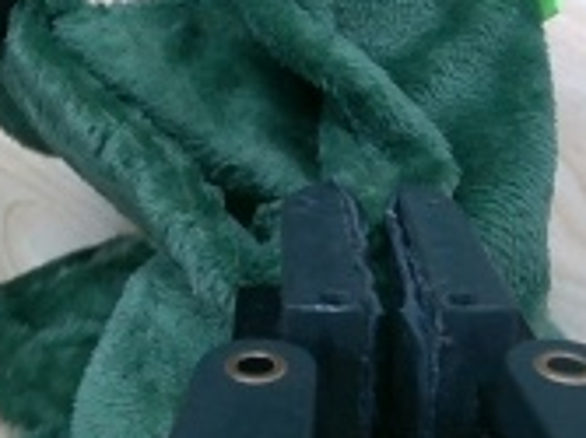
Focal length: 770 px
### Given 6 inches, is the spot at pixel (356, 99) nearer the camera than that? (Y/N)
Y

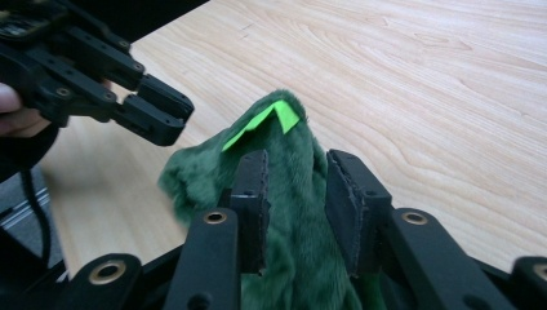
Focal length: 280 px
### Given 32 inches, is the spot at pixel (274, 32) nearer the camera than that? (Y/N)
Y

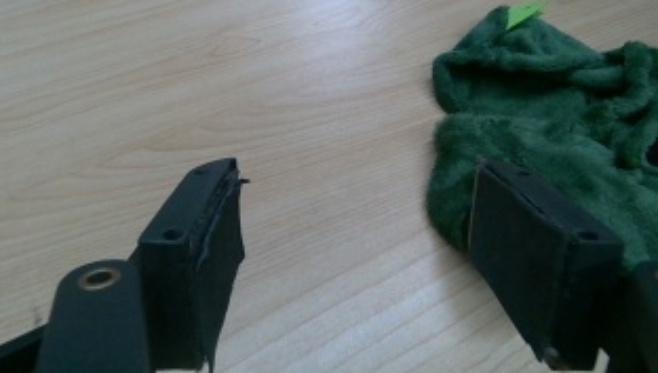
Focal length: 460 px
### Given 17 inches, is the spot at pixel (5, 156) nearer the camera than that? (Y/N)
Y

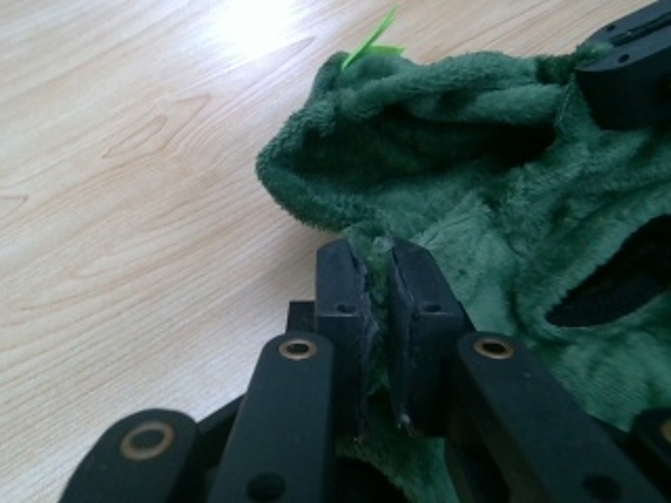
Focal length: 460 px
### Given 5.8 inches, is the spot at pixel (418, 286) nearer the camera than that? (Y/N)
Y

